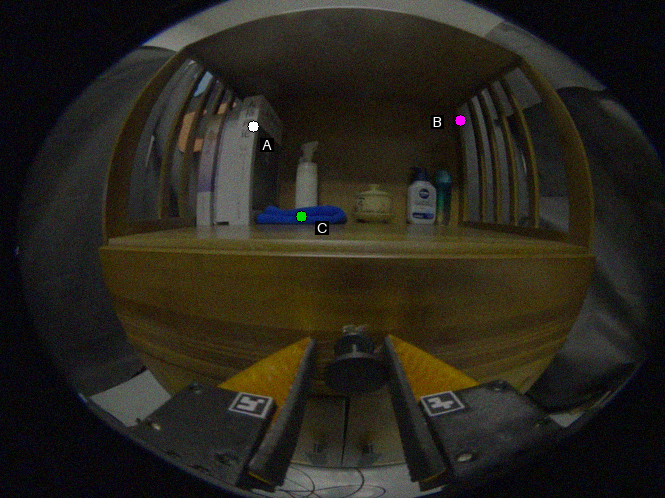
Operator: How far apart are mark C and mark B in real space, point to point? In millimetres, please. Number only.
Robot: 470
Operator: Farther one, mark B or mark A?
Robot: mark B
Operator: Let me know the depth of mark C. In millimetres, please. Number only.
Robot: 338
